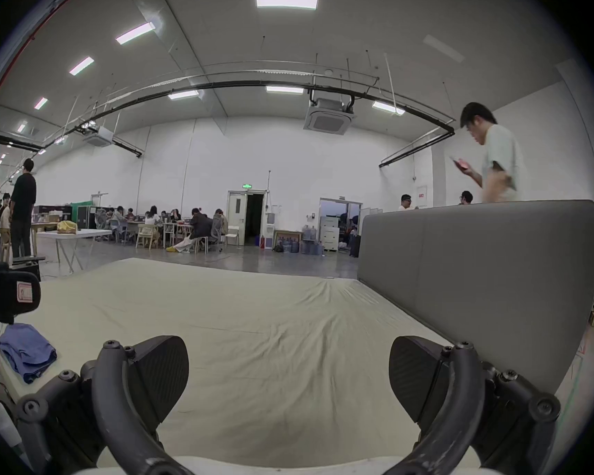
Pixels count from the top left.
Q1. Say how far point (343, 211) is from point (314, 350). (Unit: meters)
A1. 7.70 m

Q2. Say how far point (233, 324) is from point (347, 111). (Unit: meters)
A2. 4.35 m

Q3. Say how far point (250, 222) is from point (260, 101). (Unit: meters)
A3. 4.63 m

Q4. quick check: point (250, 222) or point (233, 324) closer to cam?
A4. point (233, 324)

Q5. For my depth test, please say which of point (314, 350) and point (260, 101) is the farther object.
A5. point (260, 101)

